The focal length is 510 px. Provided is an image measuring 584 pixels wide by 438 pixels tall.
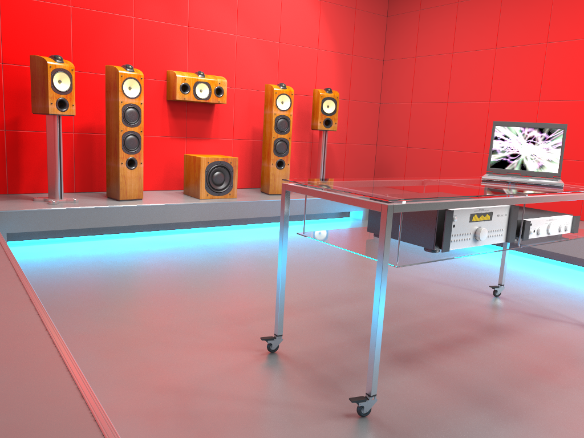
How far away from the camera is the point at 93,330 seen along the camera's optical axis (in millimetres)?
2124

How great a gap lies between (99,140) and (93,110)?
0.81ft

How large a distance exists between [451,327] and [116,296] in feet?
5.40

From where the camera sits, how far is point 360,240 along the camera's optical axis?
74.3 inches

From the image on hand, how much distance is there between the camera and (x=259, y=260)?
3.39 metres

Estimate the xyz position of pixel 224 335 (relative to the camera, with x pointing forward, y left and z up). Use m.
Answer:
(2.15, 0.29, -0.49)

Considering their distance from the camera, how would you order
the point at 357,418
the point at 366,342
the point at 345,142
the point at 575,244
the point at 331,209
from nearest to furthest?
the point at 357,418 < the point at 366,342 < the point at 575,244 < the point at 331,209 < the point at 345,142

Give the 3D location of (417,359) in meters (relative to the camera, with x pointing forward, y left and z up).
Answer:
(2.02, -0.50, -0.56)

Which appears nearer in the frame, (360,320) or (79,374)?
(79,374)

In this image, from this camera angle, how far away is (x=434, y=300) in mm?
2768

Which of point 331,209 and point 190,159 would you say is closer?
point 190,159

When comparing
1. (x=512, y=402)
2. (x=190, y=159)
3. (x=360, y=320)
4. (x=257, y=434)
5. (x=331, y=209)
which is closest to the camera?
(x=257, y=434)

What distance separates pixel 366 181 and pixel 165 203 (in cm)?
237

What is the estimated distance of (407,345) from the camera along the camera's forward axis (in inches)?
84.7

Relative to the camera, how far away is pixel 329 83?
18.5 feet

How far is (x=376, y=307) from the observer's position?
5.00 ft

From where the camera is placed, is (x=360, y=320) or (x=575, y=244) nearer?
(x=360, y=320)

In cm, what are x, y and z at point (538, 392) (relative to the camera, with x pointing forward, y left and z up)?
(180, -88, -62)

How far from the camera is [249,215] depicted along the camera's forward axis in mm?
4406

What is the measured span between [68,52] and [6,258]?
8.05 ft

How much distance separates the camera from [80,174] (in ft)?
14.1

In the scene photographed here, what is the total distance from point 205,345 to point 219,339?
0.28 feet

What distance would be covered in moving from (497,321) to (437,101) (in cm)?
348
